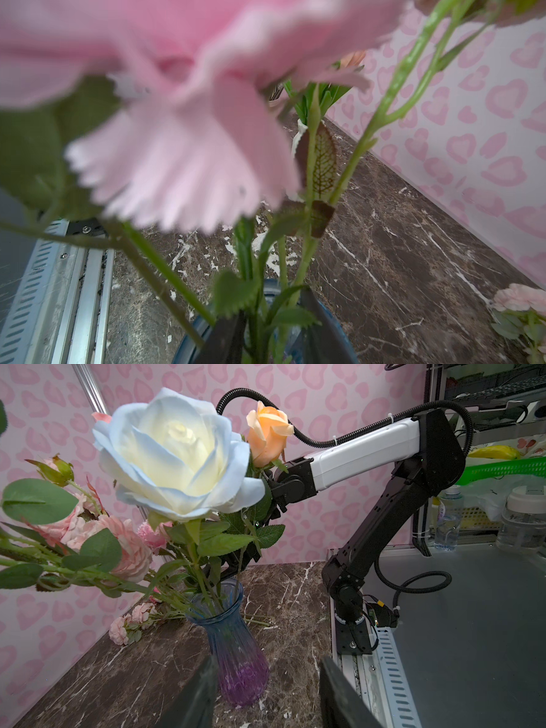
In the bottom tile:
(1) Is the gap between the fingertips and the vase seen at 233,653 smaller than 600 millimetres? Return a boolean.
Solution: true
